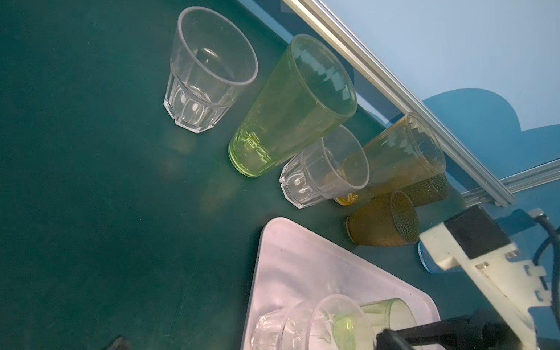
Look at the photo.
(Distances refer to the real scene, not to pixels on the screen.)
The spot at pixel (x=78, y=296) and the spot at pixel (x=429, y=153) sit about 41.0 cm from each other.
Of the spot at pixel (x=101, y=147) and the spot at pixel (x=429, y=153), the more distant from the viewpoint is the spot at pixel (x=429, y=153).
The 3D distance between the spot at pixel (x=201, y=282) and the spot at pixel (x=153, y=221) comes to 7.2 cm.
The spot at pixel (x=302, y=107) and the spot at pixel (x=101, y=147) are 18.6 cm apart.
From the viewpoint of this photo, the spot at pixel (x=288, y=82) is 20.7 cm away.
